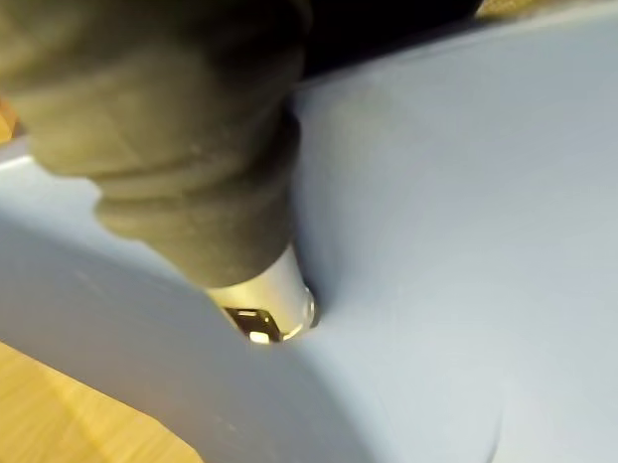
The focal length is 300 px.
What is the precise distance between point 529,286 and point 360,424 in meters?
0.08

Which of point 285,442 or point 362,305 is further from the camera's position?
point 285,442

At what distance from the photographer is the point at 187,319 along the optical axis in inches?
4.50

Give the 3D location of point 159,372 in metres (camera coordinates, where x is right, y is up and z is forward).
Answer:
(-0.073, -0.069, 0.142)

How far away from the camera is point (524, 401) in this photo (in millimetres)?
91

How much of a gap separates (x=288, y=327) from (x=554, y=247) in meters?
0.06

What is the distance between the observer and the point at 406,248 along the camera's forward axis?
0.07m

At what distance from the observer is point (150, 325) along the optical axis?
125mm

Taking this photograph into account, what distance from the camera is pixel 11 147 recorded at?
0.10 meters

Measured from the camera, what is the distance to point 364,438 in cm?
11.9

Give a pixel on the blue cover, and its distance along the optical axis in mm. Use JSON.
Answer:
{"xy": [468, 244], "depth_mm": 68}

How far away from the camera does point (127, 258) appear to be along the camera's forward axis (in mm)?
103

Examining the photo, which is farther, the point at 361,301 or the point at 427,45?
the point at 361,301

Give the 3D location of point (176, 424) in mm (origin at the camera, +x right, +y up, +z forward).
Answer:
(-73, -106, 158)

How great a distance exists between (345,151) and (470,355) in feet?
0.22

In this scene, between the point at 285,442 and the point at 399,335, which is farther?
the point at 285,442

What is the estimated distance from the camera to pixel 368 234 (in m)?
0.07
